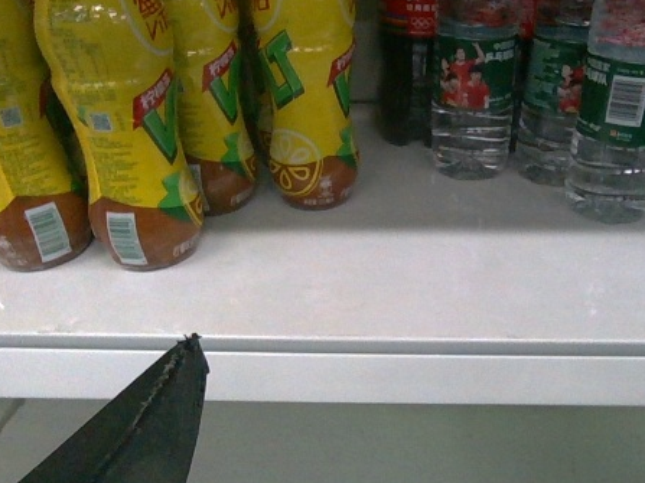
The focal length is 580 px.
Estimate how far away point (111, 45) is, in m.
0.289
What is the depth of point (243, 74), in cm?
40.8
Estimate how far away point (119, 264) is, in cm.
36.2
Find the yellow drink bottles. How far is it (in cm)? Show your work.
Pixel: (132, 90)
Opposite edges: (60, 97), (174, 65)
Size in pixels = sqrt((174 - 60)^2 + (97 - 65)^2) = 118 px
True size: about 6.1 cm
Depth = focal length * true size / size in pixels = 580 * 6.1 / 118 = 30.0 cm
